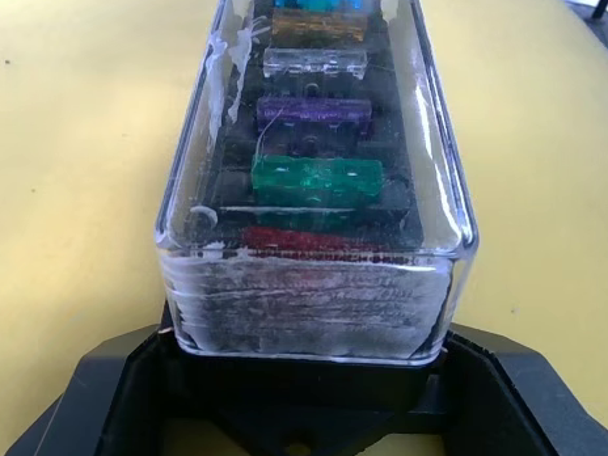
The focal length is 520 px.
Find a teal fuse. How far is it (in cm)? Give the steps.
Location: (313, 182)
Edge pixels: (251, 180), (381, 183)
Apparent size = √((381 − 251)² + (183 − 180)²) = 130 px
Physical size ≈ 1.9 cm
Distance = focal length × physical size ÷ apparent size = 520 × 1.9 ÷ 130 = 7.6 cm
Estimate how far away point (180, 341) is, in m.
0.07
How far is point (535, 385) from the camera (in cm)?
6.8
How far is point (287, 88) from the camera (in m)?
0.10
